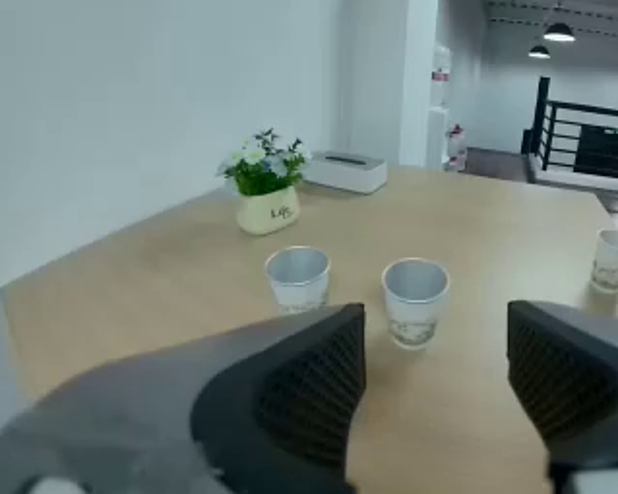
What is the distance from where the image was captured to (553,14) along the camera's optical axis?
8.595ft

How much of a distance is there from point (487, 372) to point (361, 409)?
0.14 m

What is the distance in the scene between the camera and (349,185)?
28.94 inches

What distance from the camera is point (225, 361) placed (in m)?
0.09

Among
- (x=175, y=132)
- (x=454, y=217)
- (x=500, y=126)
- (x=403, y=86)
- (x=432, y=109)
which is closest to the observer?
(x=454, y=217)

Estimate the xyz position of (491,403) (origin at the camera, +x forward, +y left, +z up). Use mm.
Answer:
(255, -162, -169)

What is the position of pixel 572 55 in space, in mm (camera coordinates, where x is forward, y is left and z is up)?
(2799, -4255, 3068)

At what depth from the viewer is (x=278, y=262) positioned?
371 millimetres

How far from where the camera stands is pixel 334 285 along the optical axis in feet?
1.47

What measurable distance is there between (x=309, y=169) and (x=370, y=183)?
0.598ft

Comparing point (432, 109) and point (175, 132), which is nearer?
point (175, 132)

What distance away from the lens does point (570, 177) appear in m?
2.26

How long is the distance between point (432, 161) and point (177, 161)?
165.5 centimetres

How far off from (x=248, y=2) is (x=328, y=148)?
64.5cm

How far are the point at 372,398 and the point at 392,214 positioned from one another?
0.41 m

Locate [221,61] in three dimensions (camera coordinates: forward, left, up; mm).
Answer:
(665, 248, 435)

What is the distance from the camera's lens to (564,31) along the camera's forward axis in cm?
204.5

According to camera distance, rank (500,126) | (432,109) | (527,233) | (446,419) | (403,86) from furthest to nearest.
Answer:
1. (500,126)
2. (432,109)
3. (403,86)
4. (527,233)
5. (446,419)

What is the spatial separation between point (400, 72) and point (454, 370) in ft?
3.77

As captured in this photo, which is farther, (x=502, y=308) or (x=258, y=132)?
(x=258, y=132)

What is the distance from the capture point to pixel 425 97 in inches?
52.93

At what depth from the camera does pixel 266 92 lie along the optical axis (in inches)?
32.26

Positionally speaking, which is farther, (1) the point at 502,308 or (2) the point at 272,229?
(2) the point at 272,229
